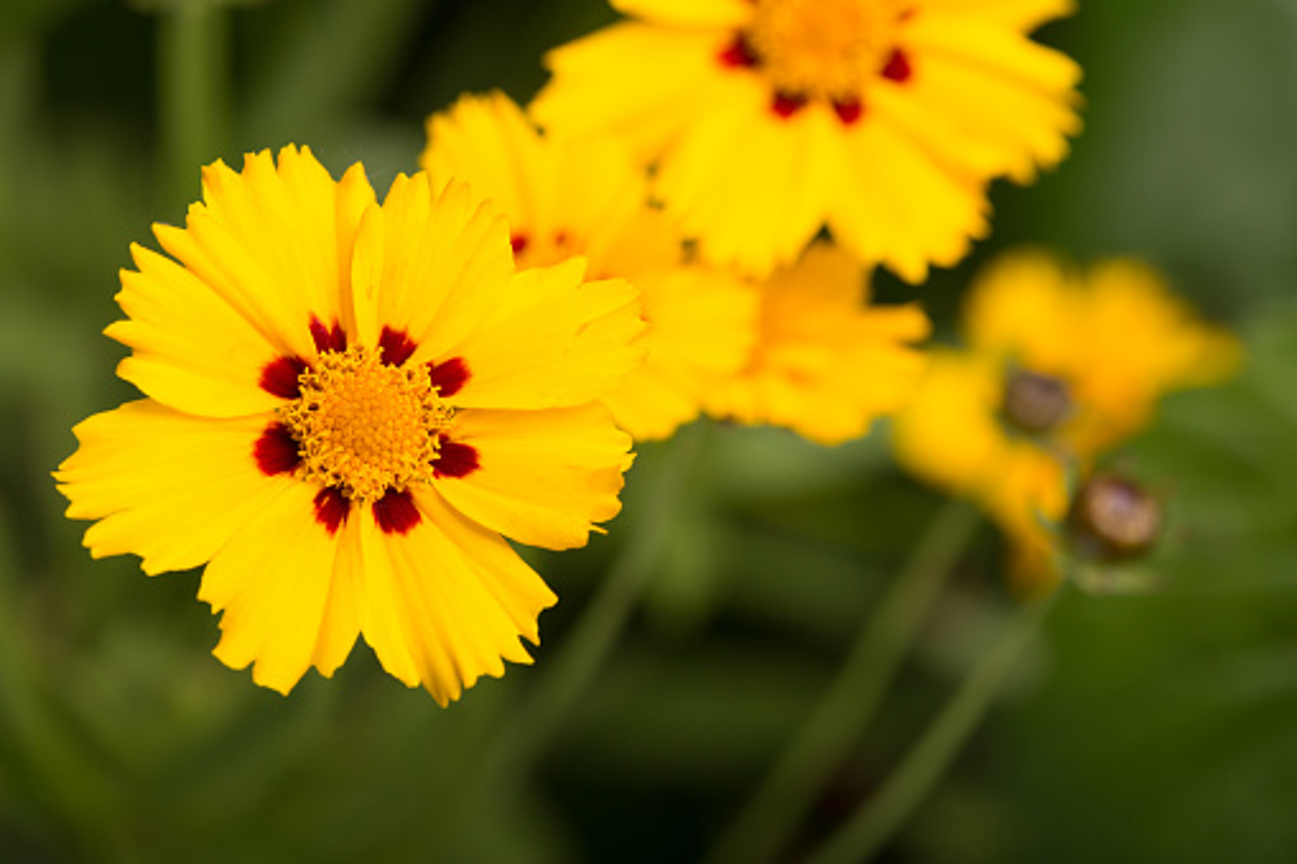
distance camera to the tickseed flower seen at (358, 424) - 21.5 centimeters
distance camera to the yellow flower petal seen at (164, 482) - 20.9 centimeters
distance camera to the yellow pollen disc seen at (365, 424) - 21.5 centimeters
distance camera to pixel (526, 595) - 21.4 centimeters
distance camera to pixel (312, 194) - 21.0 centimeters
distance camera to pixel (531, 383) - 21.3 centimeters
